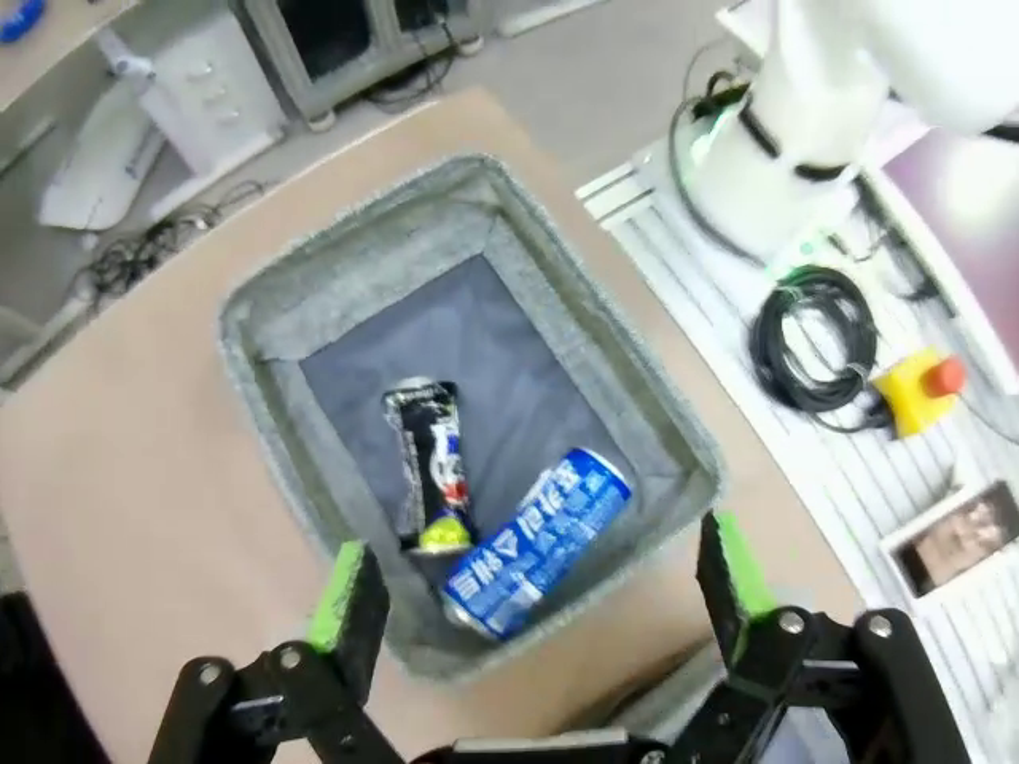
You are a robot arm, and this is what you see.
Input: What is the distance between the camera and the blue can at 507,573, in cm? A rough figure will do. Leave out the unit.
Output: 33
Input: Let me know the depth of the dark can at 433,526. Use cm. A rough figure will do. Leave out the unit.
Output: 34
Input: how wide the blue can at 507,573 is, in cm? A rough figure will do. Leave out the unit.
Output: 5
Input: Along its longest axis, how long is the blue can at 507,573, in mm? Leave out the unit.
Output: 128
